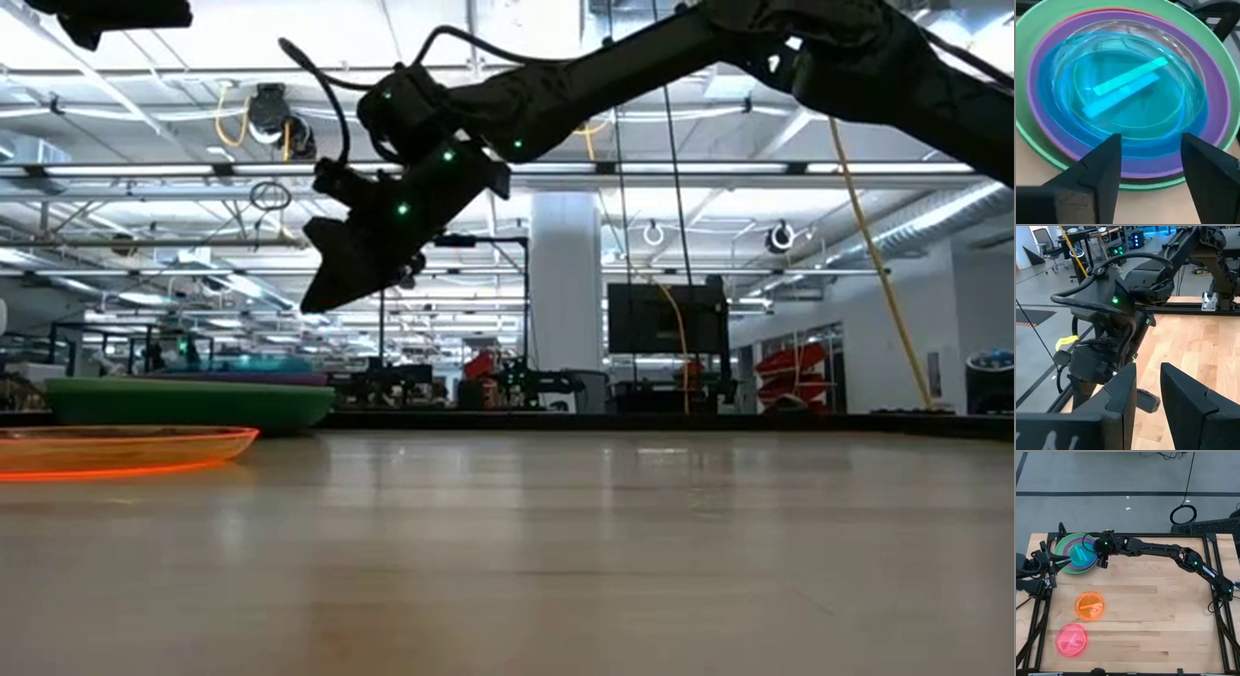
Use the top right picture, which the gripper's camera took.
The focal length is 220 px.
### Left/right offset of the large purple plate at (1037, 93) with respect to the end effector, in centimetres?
8.9 cm to the left

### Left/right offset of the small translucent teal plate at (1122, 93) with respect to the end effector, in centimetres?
1.8 cm to the left

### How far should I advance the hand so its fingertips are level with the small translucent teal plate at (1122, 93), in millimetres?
107 mm

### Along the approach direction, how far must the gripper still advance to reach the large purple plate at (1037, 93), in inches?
3.2 in

